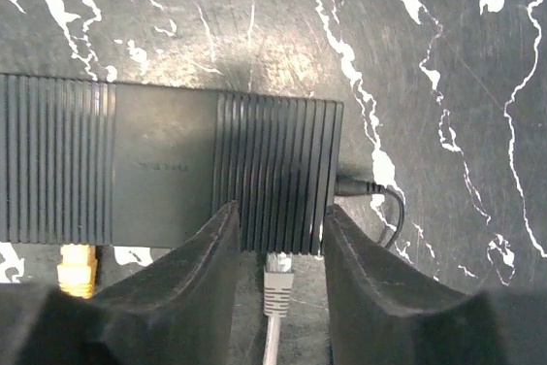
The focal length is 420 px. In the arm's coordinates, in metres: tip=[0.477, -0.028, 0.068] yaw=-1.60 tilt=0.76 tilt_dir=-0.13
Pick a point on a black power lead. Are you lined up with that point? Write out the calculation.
Black power lead: at (350, 187)
Going straight down, the gripper lands at: (261, 193)
Gap right in the image ≈ 0.044 m
Gap up in the image ≈ -0.003 m
Image right, in the arm's axes = (cos(yaw), sin(yaw)) = (cos(-1.60), sin(-1.60)) = (-0.029, -1.000)
Image up, in the arm's axes = (-sin(yaw), cos(yaw)) = (1.000, -0.029)
Move = gap right × image right + gap up × image up = 0.044 × (-0.029, -1.000) + (-0.003) × (1.000, -0.029) = (-0.004, -0.044) m
New position = tip + move = (0.477, -0.028) + (-0.004, -0.044) = (0.473, -0.072) m
Length of the move = √((-0.004)² + (-0.044)²) = 0.044 m
Lined up (within 0.02 m)? 0.044 ≥ 0.02, so no
